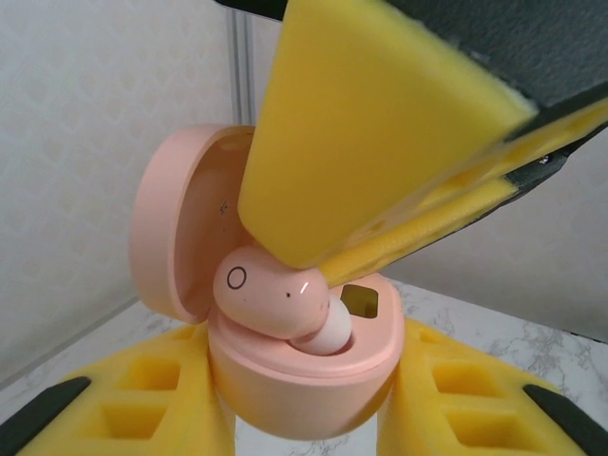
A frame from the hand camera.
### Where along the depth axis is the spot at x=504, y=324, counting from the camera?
It's roughly 57.2 cm from the lens.

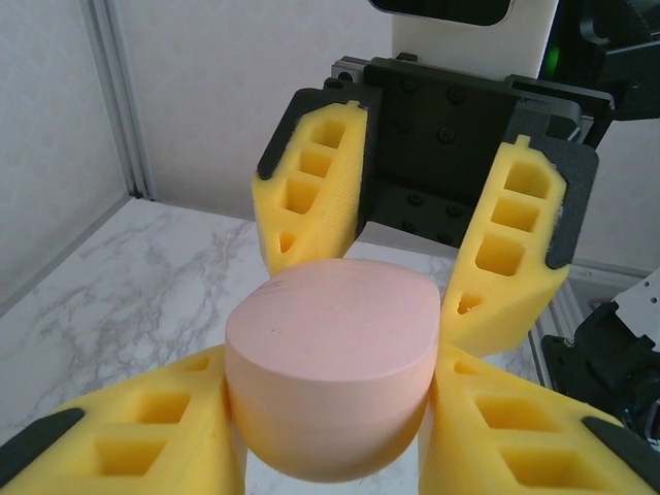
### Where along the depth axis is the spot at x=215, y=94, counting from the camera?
It's roughly 67.5 cm from the lens.

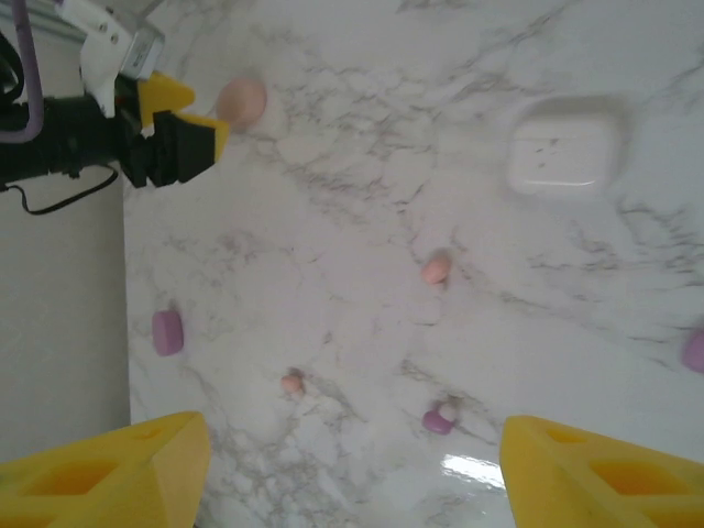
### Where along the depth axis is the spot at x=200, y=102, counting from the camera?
It's roughly 52.3 cm from the lens.

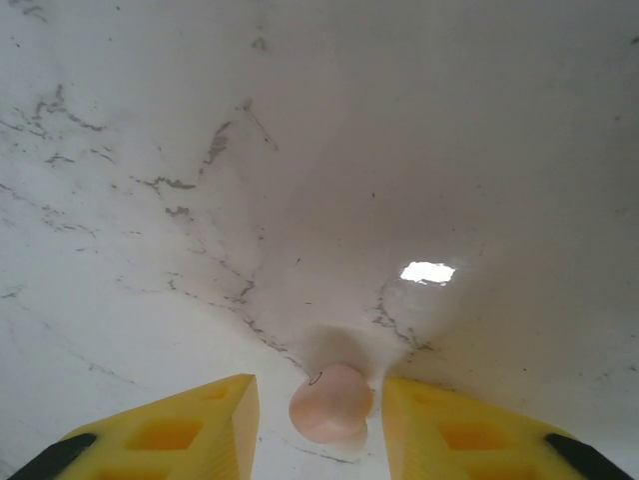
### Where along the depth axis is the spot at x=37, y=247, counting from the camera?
It's roughly 11.8 cm from the lens.

